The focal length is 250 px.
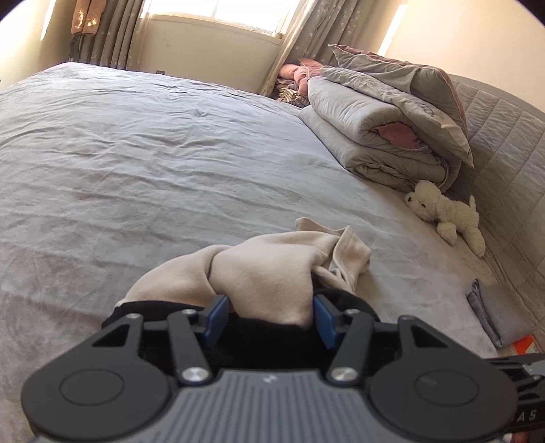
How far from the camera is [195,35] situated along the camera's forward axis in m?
1.654

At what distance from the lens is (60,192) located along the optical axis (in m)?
0.259

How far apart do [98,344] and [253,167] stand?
1.536 feet

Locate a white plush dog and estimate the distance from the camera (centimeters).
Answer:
[446, 212], 60.0 centimeters

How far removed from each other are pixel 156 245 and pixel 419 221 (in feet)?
2.118

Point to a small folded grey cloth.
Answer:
(493, 312)

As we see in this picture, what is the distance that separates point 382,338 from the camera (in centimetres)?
8.4

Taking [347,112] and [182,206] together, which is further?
[347,112]

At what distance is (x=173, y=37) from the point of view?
1.618 m

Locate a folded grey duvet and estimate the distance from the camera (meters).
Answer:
[385, 125], 0.645 meters

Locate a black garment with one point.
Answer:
(258, 332)

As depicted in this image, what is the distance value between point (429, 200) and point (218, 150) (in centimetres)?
57.6

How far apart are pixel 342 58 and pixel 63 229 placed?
1.211 metres

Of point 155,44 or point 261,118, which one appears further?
point 155,44

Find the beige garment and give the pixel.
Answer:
[266, 269]

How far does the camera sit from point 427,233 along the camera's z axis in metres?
0.575

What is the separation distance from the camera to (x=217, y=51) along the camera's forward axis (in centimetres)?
179.6

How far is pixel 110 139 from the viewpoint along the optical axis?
40.4 cm

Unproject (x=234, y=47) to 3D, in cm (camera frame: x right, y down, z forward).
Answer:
(-31.7, -173.6, 179.3)

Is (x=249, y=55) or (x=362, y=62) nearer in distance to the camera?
(x=362, y=62)

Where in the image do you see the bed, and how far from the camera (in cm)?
(153,153), 41.6 cm

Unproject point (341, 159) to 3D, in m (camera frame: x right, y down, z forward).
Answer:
(0.220, -0.248, 0.732)

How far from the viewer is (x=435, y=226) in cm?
64.4
